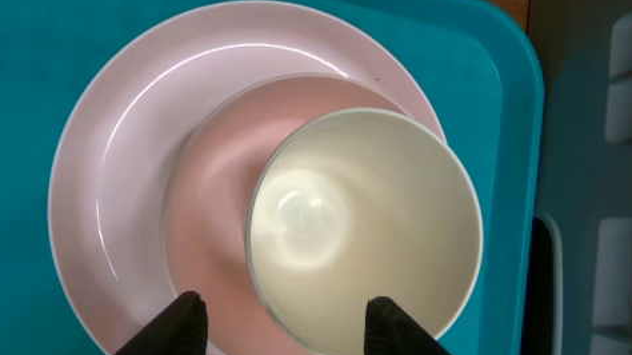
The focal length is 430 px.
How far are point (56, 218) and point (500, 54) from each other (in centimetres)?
24.1

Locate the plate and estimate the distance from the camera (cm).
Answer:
(120, 203), 18.9 cm

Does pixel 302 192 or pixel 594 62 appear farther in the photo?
pixel 594 62

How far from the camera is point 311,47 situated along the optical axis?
214mm

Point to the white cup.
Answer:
(366, 235)

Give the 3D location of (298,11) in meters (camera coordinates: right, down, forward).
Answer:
(-0.009, -0.079, 0.203)

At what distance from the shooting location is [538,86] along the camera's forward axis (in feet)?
0.804

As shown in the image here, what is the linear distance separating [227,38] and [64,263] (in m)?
0.121

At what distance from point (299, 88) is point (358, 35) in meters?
0.052

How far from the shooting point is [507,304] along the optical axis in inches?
9.49

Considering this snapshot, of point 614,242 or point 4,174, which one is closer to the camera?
point 4,174

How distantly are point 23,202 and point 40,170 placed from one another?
0.052ft

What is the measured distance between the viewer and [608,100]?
21.5cm

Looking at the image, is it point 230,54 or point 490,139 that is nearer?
point 230,54

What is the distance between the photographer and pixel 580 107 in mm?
228

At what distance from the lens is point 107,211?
18.6 cm

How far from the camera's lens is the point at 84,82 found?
0.193m

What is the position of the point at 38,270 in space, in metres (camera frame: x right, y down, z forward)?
(-0.124, 0.041, 0.186)

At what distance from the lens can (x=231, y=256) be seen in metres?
0.195
